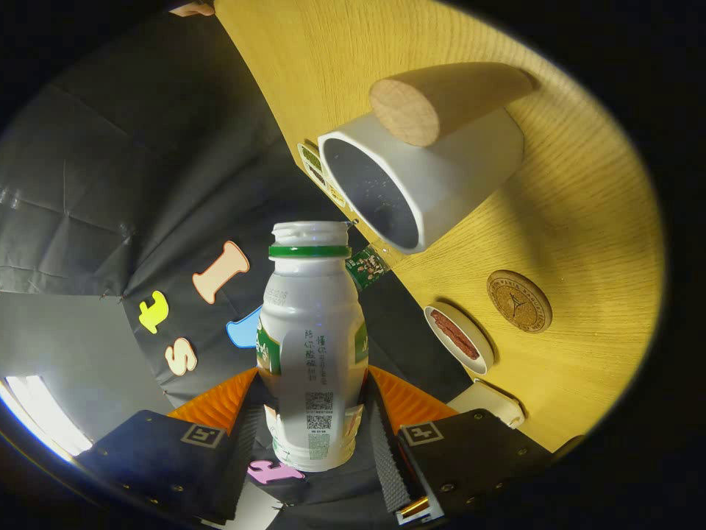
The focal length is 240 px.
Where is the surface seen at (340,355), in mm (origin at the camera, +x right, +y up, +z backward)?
(-5, -46, -99)

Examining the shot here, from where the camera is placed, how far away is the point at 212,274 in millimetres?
851

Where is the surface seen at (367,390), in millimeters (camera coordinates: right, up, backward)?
(10, -78, -115)

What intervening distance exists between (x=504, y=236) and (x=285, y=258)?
0.168 m

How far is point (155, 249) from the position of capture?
85.6 cm

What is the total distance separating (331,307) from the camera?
102mm

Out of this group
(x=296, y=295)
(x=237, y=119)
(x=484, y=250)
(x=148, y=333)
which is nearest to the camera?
(x=296, y=295)

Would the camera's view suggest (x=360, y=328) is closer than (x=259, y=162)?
Yes

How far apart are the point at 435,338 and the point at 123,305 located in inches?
62.48

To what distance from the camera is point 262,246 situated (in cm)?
85.1

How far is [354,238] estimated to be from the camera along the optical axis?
0.826 meters

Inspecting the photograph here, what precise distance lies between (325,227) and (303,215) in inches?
31.36

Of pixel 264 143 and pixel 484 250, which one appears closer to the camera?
pixel 484 250

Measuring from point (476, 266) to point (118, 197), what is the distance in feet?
3.797

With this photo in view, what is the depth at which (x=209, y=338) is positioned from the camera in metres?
0.807

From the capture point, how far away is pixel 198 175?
2.561ft

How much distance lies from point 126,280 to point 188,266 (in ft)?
1.580

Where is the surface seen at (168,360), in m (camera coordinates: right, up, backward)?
(-0.857, -0.522, -0.811)

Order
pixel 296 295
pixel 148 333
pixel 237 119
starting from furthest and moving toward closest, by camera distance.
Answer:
pixel 148 333 > pixel 237 119 > pixel 296 295

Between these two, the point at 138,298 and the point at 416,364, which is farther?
the point at 138,298

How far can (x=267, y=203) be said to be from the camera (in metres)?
0.875

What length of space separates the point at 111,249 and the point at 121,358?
86.8cm

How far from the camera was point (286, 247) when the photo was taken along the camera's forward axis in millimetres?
102
